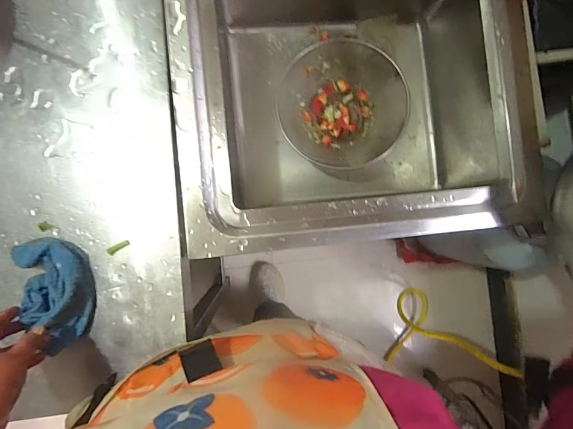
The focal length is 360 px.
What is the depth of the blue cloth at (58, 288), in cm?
49.8
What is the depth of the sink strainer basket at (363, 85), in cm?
75.0
